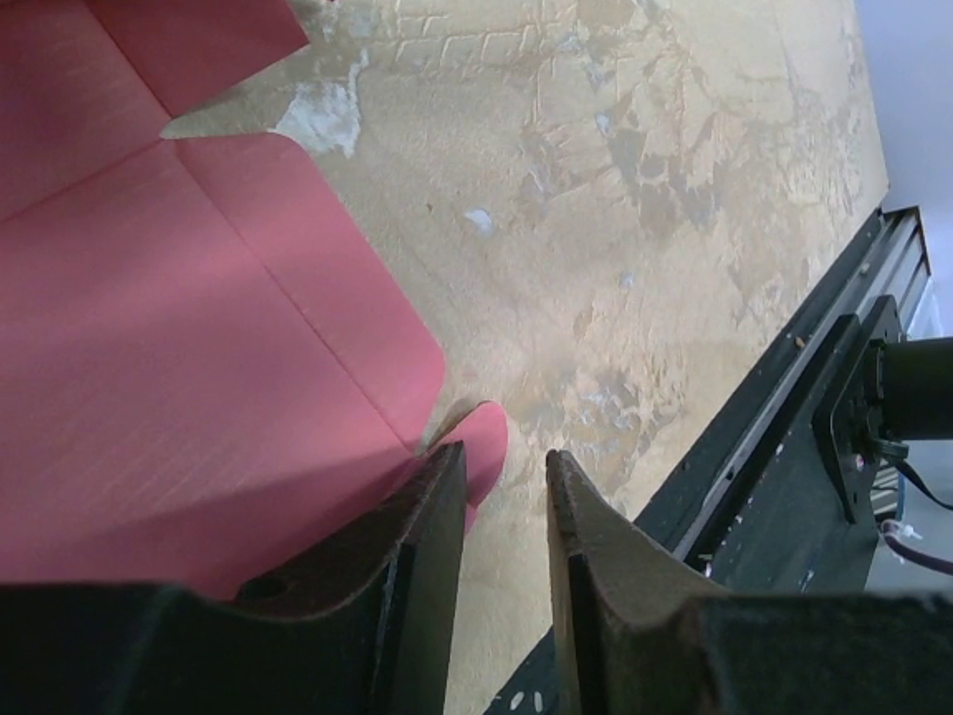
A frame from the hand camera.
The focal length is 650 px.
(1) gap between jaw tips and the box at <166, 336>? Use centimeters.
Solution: 7.4 centimeters
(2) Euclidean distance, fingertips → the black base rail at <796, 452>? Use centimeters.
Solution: 22.1 centimeters
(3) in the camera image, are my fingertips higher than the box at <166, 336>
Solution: no
